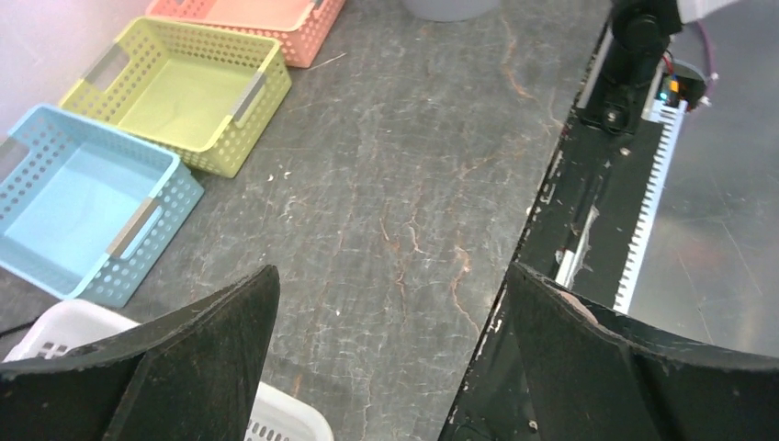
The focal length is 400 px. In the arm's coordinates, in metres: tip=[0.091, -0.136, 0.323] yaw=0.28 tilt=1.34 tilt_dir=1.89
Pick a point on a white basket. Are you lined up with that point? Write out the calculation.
White basket: pixel (76, 323)
Spot straight below the gripper: (440, 364)
Error right in the picture ≈ -0.374 m
Error up in the picture ≈ 0.037 m
Picture right, in the arm's axes = (cos(yaw), sin(yaw)) = (cos(0.28), sin(0.28)) = (0.961, 0.276)
Picture up, in the arm's axes = (-sin(yaw), cos(yaw)) = (-0.276, 0.961)
Move = error right * picture right + error up * picture up = -0.374 * (0.961, 0.276) + 0.037 * (-0.276, 0.961) = (-0.370, -0.068) m
Goal = tip + move = (0.091, -0.136) + (-0.370, -0.068) = (-0.279, -0.204) m
Length of the move = sqrt((-0.370)^2 + (-0.068)^2) = 0.376 m
Lined up (within 0.02 m)? 0.376 >= 0.02, so no
